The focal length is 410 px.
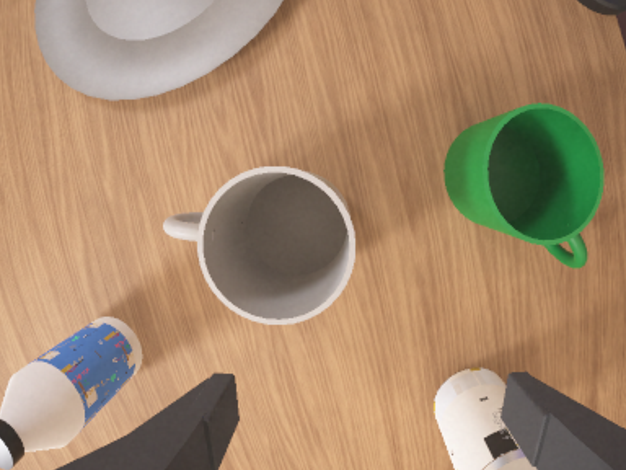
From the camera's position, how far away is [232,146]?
0.987 feet

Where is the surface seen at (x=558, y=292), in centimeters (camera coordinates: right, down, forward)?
(20.5, 4.5, 29.7)

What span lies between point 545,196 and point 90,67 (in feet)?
1.224

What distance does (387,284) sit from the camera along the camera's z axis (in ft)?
1.006

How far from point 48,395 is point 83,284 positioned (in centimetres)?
13.5

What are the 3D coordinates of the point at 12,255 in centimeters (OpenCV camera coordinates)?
(-29.7, 1.2, 32.8)

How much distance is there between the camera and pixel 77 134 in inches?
12.13

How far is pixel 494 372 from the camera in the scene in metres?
0.306

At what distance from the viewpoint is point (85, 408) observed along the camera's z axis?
234 mm

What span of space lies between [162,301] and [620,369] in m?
0.430

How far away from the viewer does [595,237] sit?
0.288 metres

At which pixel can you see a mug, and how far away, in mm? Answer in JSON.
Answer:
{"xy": [273, 243], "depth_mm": 305}

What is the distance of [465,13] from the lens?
0.898 ft

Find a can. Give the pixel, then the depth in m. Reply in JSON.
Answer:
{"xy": [486, 447], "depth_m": 0.210}

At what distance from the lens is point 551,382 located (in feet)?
1.009

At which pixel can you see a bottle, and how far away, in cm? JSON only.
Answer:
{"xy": [62, 390], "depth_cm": 21.9}
